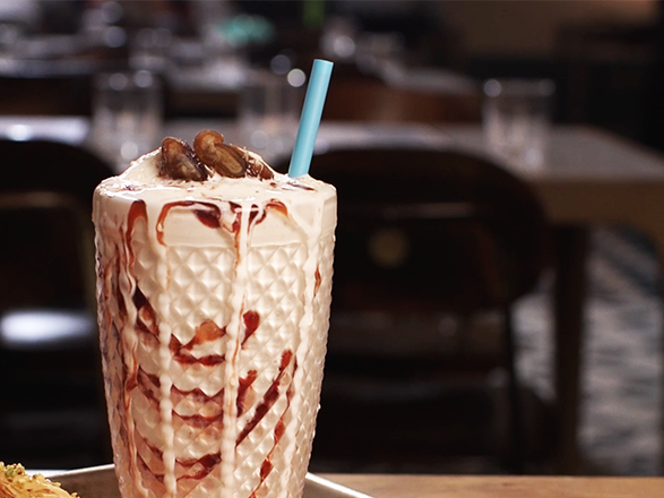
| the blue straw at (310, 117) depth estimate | 889 millimeters. |
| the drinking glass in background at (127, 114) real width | 85 millimeters. |
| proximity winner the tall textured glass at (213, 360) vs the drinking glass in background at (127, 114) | The tall textured glass. |
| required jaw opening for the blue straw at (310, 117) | 8 millimeters. |
